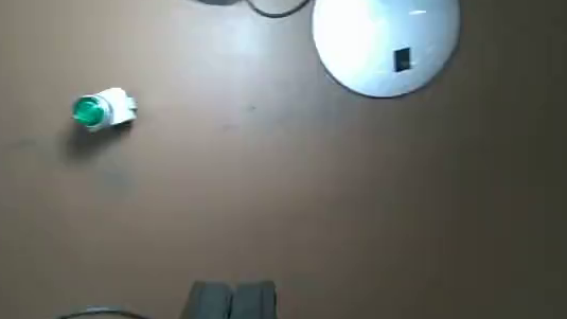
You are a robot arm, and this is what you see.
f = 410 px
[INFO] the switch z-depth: 15 inches.
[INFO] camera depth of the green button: 13 inches.
